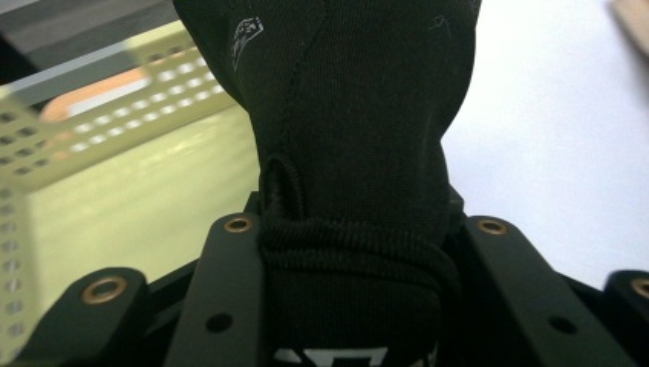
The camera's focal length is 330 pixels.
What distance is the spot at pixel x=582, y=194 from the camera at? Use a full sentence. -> The spot at pixel x=582, y=194 has a depth from the camera of 25.2 centimetres.
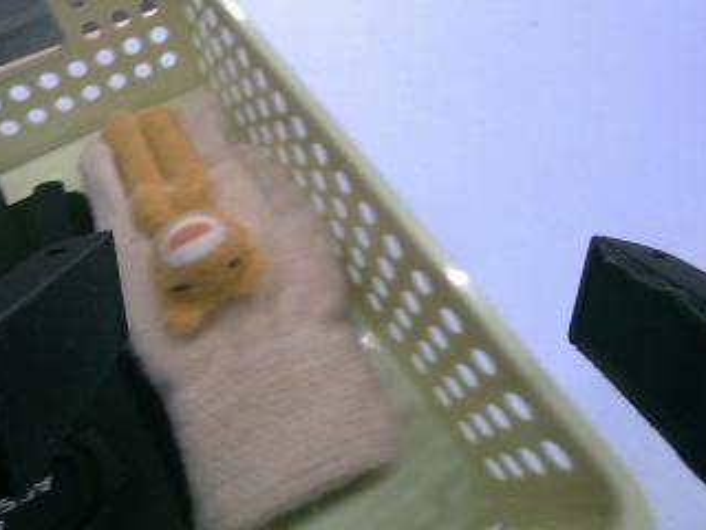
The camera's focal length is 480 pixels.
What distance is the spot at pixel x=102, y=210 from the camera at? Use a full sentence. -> The spot at pixel x=102, y=210 has a depth from the camera of 20.3 centimetres.
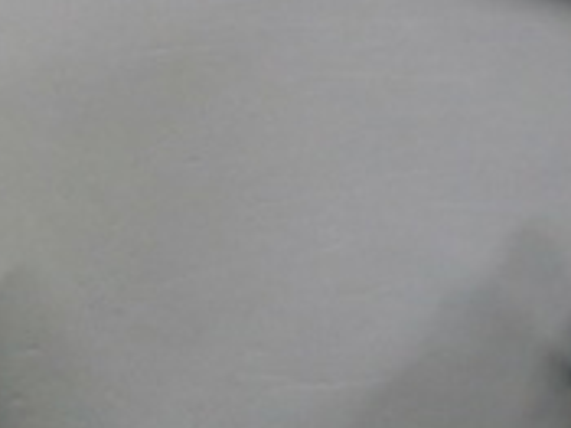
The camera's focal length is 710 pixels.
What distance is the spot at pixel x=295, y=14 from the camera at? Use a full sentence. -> The spot at pixel x=295, y=14 has a depth from the camera of 13.4 centimetres.
